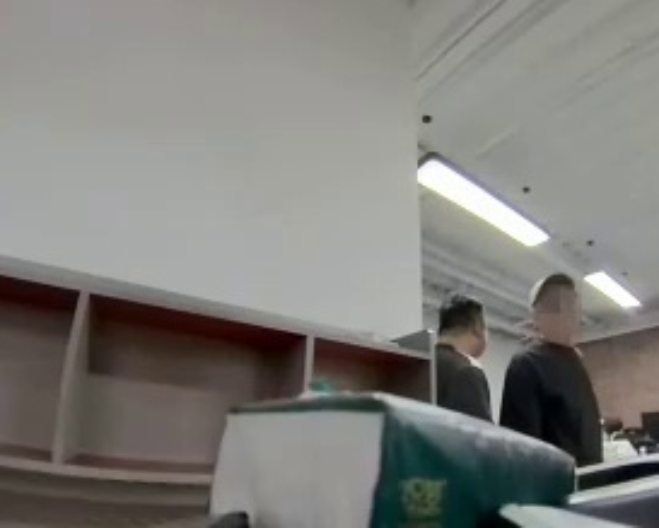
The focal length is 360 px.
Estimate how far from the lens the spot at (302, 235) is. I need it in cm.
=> 75.6
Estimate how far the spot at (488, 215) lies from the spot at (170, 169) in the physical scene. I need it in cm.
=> 194.9
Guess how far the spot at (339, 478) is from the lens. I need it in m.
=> 0.084
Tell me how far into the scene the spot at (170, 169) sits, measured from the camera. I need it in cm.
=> 66.5
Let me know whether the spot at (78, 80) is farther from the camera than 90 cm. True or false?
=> False.
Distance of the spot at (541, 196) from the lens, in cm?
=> 250.9
